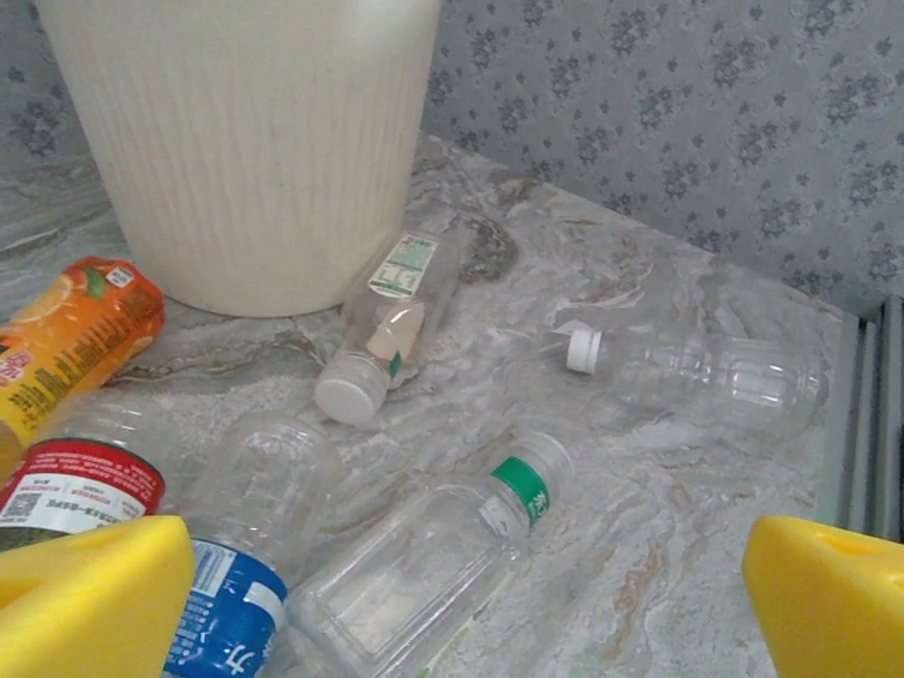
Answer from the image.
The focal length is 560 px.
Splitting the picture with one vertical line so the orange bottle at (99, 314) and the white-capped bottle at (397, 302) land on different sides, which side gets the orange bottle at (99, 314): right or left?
left
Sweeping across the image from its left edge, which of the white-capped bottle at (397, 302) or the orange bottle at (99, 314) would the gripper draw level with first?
the orange bottle
